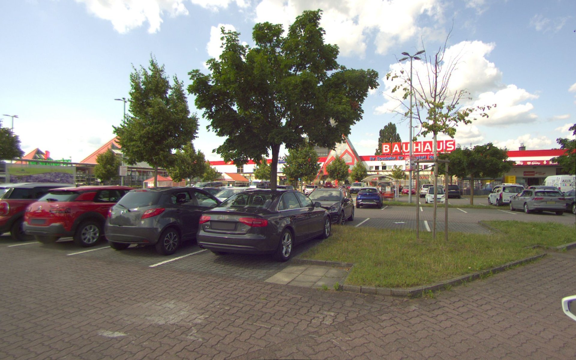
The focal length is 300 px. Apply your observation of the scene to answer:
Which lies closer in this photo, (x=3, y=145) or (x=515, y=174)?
(x=3, y=145)

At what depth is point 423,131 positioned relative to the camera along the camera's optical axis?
23.6 feet

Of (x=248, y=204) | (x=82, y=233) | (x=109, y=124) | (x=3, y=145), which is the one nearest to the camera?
(x=248, y=204)

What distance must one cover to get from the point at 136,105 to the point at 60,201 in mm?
6547

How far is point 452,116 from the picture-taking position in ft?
21.6

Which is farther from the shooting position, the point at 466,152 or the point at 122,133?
the point at 466,152

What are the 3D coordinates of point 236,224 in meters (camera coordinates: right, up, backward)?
(-0.97, -0.74, -5.35)

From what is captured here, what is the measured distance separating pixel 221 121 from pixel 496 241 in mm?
7909

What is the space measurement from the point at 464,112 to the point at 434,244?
114 inches

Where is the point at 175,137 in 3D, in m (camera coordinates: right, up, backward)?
(-4.79, 1.79, -12.30)

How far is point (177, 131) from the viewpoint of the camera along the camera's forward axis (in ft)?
40.0

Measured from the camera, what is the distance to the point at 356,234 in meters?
8.01

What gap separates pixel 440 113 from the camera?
664 centimetres

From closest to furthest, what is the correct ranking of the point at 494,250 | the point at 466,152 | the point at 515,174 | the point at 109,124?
the point at 494,250, the point at 109,124, the point at 466,152, the point at 515,174

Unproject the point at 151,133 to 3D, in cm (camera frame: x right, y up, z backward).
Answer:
(-563, 191, -1199)

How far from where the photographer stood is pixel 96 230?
7.58m

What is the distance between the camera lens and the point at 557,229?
927 centimetres

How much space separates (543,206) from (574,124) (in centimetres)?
893

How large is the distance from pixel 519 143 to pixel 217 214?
277ft

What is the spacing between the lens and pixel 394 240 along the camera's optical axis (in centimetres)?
701

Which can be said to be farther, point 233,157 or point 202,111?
point 233,157

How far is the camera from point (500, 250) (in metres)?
6.23

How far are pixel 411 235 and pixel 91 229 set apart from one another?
8.14 m
